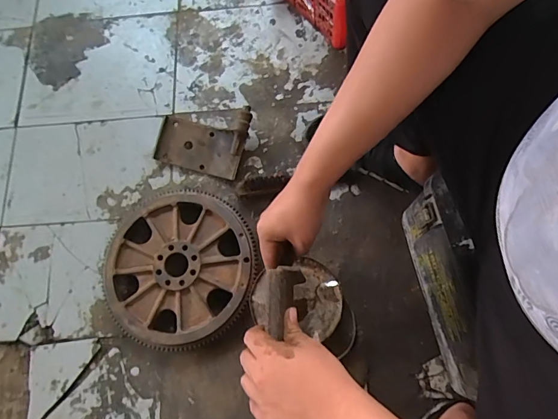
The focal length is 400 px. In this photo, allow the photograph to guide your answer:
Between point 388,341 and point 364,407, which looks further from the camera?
point 388,341

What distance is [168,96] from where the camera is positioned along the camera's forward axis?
3.052 ft

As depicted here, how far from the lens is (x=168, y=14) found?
3.211ft

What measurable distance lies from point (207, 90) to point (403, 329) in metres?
0.670

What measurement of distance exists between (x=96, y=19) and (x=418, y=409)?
112.1cm

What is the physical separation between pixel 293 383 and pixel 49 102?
87.9 centimetres

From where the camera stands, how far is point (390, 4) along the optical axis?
37.5 cm

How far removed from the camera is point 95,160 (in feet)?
2.933

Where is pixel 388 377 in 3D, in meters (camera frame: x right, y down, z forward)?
(0.205, 0.315, 0.744)

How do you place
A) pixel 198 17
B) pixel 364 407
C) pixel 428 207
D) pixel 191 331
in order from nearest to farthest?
pixel 364 407
pixel 428 207
pixel 191 331
pixel 198 17

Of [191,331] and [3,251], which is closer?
[191,331]

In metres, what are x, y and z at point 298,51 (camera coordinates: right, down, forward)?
(0.045, -0.369, 0.929)

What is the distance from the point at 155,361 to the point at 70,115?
0.587 meters

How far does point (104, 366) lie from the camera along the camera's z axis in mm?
775

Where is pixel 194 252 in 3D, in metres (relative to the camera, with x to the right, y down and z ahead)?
(-0.168, 0.085, 0.789)

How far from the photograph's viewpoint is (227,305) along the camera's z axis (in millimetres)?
758

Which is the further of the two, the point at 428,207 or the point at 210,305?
the point at 210,305

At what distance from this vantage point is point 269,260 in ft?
1.711

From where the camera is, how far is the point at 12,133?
2.979 ft

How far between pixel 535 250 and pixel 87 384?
783mm

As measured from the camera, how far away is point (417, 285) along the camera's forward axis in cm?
78.2

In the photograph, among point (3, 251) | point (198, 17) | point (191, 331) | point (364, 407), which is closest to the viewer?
point (364, 407)

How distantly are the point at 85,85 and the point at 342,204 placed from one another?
0.665 metres
